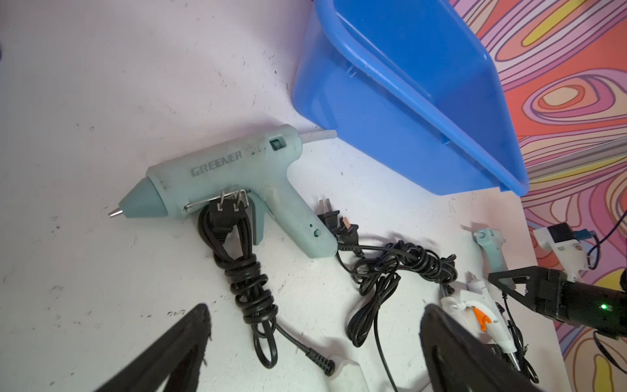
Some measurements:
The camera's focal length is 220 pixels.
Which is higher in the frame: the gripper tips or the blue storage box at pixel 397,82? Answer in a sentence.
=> In the frame, the blue storage box at pixel 397,82 appears higher than the gripper tips.
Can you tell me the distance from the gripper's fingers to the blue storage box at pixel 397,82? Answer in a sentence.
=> Right now, the blue storage box is 19.4 cm from the gripper tips.
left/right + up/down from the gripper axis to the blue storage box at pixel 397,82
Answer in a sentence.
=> Aligning the claw with the blue storage box at pixel 397,82 in the gripper's frame takes 7.6 cm to the right and 8.2 cm up.
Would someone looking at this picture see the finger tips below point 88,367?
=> No.
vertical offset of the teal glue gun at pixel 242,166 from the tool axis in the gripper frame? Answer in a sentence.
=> The gripper's vertical error to the teal glue gun at pixel 242,166, expressed in its own frame, is 2.0 cm up.
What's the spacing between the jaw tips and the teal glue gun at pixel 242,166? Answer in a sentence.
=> The distance separating the teal glue gun at pixel 242,166 from the fingertips is 13.6 cm.
